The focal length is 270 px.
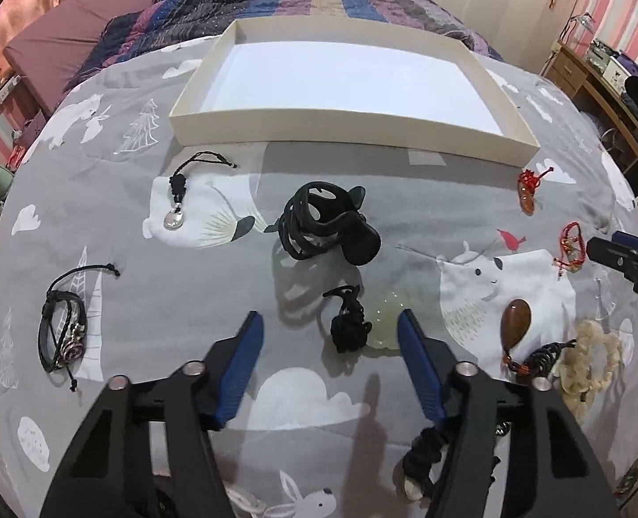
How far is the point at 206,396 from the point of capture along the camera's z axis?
0.068 metres

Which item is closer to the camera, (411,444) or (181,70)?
(411,444)

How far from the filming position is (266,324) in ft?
0.493

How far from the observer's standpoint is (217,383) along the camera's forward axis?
0.072m

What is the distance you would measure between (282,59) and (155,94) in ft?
0.506

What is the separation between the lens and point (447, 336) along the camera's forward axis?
150mm

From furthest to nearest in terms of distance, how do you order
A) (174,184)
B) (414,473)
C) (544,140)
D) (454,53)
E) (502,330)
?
(454,53) > (544,140) > (174,184) > (502,330) > (414,473)

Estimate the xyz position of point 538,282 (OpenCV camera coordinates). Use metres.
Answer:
(0.173, 0.021, 0.166)

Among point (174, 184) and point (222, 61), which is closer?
point (174, 184)

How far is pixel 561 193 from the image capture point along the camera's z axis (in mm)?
207

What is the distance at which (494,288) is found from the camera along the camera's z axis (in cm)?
16.2

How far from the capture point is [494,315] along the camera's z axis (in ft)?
0.508

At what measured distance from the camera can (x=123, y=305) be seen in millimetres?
147

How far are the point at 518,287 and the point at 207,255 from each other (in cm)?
21.9

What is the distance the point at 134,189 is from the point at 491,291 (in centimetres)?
28.1

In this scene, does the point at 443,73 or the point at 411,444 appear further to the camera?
the point at 443,73

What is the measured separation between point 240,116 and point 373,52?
0.756 feet

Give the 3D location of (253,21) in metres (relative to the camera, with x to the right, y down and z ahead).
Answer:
(-0.093, -0.321, 0.260)

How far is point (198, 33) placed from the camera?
752 millimetres

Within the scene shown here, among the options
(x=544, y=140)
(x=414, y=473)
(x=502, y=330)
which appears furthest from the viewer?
(x=544, y=140)

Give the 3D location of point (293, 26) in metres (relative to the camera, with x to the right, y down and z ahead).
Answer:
(-0.038, -0.311, 0.268)

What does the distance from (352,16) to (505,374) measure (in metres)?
1.268

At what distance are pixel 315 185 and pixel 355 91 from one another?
16.5 cm
